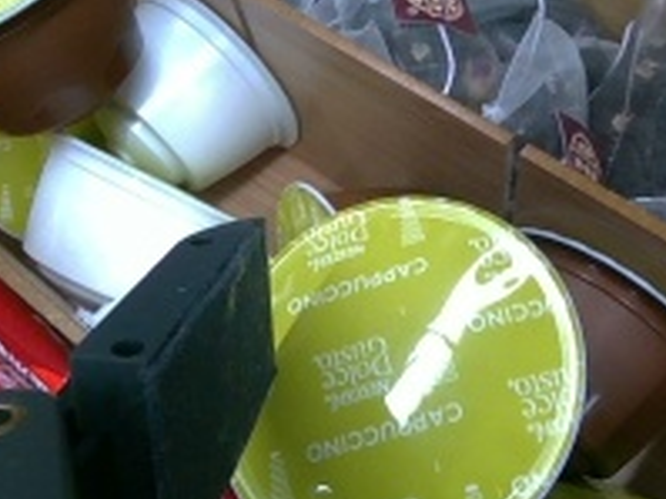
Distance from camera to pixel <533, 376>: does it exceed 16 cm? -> no
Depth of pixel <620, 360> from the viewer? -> 12.2 cm
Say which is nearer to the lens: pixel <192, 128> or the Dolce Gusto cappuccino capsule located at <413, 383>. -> the Dolce Gusto cappuccino capsule located at <413, 383>
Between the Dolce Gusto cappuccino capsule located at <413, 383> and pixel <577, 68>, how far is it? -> 8.6 cm
